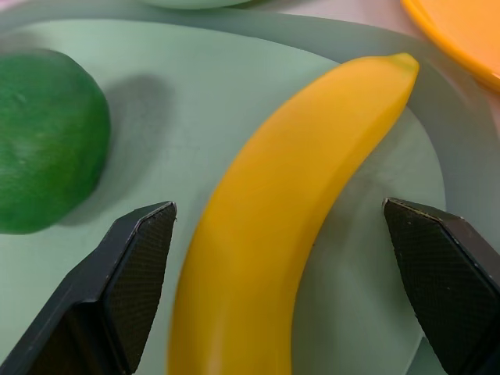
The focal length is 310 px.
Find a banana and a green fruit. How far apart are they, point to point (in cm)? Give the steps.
Banana: pixel (269, 205), depth ≈ 8.8 cm
Green fruit: pixel (55, 112), depth ≈ 10.1 cm
Difference across the image ≈ 7.5 cm
Depth difference = 10.1 - 8.8 = 1.3 cm
Straight-line distance = √(difference across the image² + depth difference²) = √(7.5² + 1.3²) = 7.6 cm
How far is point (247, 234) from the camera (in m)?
0.086
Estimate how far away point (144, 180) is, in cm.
12.6
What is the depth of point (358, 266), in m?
0.099
